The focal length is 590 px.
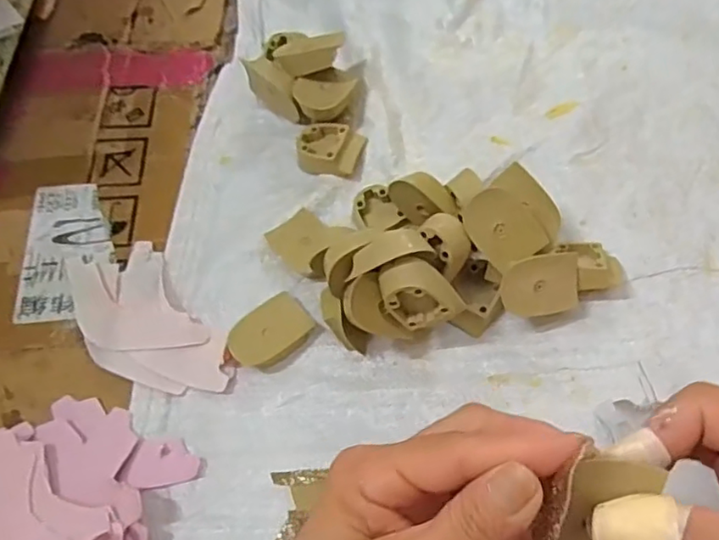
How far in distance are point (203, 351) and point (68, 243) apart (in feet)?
0.497

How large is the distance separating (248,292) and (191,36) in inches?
10.75

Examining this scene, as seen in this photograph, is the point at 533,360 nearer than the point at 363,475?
No

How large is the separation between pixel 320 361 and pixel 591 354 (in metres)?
0.193

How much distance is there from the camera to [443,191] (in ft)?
1.370

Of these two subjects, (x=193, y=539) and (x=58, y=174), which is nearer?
(x=193, y=539)

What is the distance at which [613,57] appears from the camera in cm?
51.2

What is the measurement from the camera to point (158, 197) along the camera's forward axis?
0.517 m

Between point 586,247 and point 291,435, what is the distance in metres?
0.246

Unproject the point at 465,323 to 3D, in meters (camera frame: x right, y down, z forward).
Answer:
(0.076, 0.039, 0.411)

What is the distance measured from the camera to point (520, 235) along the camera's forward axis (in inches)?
15.30

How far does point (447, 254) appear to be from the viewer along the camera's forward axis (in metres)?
0.386

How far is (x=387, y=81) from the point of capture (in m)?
0.537

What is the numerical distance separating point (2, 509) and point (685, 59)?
0.604m

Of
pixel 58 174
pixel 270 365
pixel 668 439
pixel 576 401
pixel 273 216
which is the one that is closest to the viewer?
pixel 668 439

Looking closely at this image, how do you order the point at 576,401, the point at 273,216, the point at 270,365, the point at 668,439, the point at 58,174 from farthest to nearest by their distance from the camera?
the point at 58,174, the point at 273,216, the point at 270,365, the point at 576,401, the point at 668,439

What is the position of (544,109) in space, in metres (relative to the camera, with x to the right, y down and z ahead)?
(0.156, -0.130, 0.495)

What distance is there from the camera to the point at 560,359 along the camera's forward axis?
15.53 inches

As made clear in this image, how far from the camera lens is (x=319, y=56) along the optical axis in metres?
0.508

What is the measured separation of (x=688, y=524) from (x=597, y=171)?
33.7 centimetres

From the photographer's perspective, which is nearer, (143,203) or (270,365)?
(270,365)

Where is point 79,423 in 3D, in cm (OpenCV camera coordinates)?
(-18.7, 10.8, 42.6)

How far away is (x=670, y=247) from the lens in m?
0.415
